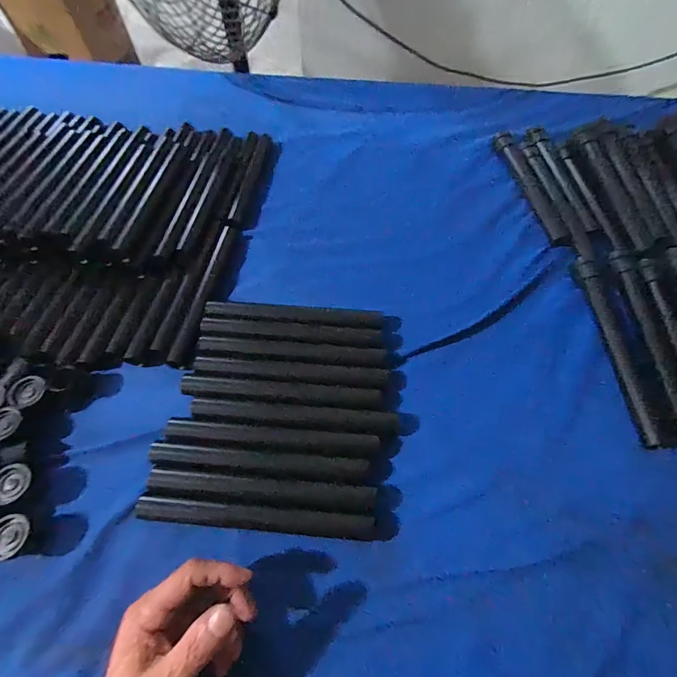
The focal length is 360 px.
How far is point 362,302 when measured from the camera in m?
0.499

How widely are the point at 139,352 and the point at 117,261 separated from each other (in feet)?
0.436

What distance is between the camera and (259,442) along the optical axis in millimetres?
394

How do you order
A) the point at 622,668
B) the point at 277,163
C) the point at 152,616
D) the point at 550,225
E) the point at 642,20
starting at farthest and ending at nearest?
the point at 642,20 > the point at 277,163 > the point at 550,225 > the point at 622,668 > the point at 152,616

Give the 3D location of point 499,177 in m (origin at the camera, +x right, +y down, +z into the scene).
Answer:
(0.273, -0.274, 0.619)

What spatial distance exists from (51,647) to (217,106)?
2.780ft

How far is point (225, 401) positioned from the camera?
16.28 inches

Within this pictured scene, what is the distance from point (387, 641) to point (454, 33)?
126.5 centimetres

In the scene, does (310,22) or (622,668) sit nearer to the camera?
(622,668)

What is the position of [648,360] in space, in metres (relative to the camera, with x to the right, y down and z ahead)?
(0.363, 0.026, 0.426)

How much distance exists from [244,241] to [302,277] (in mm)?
106

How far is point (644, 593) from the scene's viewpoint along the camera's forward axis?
331 mm

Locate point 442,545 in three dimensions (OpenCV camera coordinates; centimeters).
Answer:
(10.1, 20.1, 35.4)

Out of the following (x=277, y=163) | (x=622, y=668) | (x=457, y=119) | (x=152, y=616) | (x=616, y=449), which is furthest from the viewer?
(x=457, y=119)

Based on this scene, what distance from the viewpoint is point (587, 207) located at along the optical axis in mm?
556

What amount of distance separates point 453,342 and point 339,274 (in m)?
0.188

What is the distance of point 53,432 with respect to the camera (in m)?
0.391

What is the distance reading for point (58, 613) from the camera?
0.323 metres

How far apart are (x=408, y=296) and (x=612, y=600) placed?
0.373 meters

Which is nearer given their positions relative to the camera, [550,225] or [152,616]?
[152,616]

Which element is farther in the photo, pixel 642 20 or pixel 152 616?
pixel 642 20

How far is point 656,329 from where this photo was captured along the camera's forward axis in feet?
1.477

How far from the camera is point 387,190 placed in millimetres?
634
